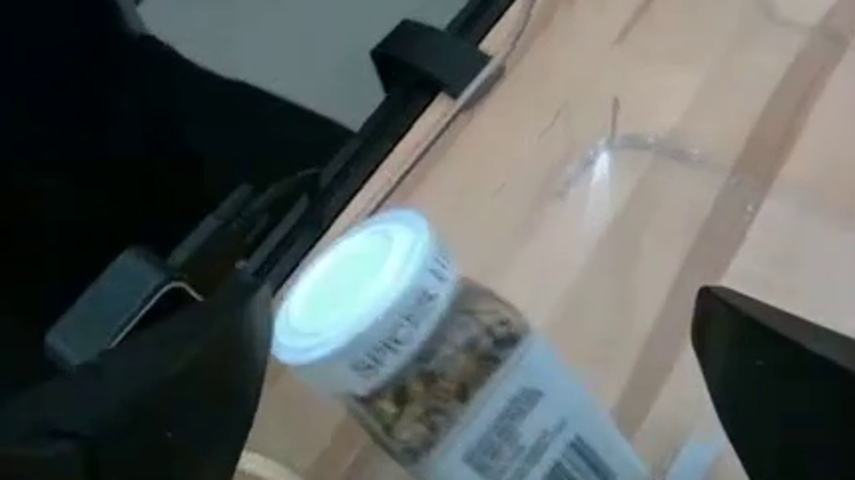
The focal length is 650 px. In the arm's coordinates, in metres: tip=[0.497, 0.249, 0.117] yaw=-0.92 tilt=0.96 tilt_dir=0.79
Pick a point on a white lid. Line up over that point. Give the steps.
White lid: pixel (361, 309)
Spot straight below the gripper: (533, 466)
Offset right in the image ≈ -0.025 m
Offset up in the image ≈ 0.005 m
Image right, in the arm's axes = (cos(yaw), sin(yaw)) = (cos(-0.92), sin(-0.92)) = (0.606, -0.796)
Image up, in the arm's axes = (-sin(yaw), cos(yaw)) = (0.796, 0.606)
Move = offset right × image right + offset up × image up = -0.025 × (0.606, -0.796) + 0.005 × (0.796, 0.606) = (-0.011, 0.023) m
New position = tip + move = (0.497, 0.249) + (-0.011, 0.023) = (0.486, 0.272) m
Distance to move = √((-0.011)² + 0.023²) = 0.025 m
Already lined up (within 0.02 m)? 0.025 ≥ 0.02, so no
